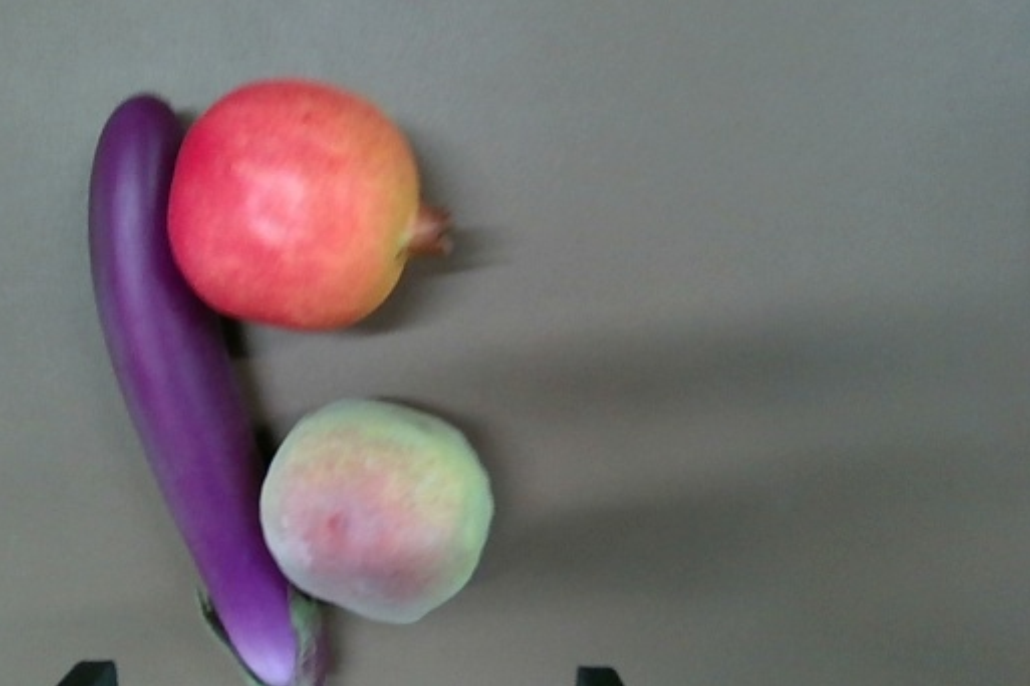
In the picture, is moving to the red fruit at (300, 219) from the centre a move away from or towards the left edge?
towards
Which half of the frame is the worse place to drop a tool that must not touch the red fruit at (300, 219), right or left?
left
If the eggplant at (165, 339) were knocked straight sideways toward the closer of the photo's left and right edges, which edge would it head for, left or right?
left
